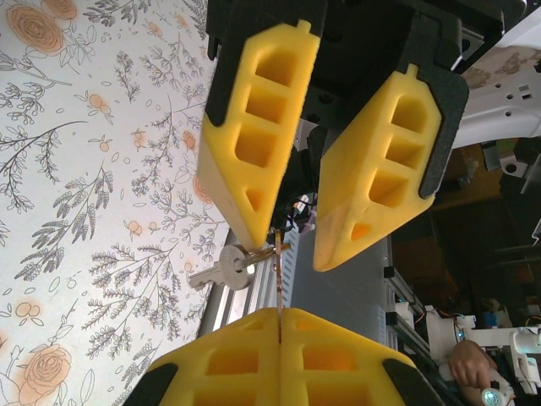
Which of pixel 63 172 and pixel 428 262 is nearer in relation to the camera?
pixel 63 172

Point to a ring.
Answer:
(261, 255)

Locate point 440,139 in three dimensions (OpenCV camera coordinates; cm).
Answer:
(5.0, -1.9, 9.9)

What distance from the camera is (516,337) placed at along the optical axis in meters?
0.81

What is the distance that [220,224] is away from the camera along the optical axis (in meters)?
0.38

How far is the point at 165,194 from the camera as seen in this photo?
1.074ft

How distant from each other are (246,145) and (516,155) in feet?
3.10

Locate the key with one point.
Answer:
(279, 279)

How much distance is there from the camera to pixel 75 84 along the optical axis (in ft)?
0.91

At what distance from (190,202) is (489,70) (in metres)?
0.34

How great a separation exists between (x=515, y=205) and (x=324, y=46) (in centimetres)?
96.9

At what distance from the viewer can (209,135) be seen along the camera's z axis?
88 millimetres

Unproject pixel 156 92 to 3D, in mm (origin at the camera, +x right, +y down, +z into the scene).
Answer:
(-125, -119, 352)

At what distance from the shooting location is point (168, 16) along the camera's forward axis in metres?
0.40

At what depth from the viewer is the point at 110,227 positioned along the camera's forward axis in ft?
0.89

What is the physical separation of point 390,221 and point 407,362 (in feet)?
0.15

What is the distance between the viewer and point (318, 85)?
5.44 inches

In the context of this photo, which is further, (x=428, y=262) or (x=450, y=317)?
(x=428, y=262)

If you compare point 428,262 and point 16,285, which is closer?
point 16,285
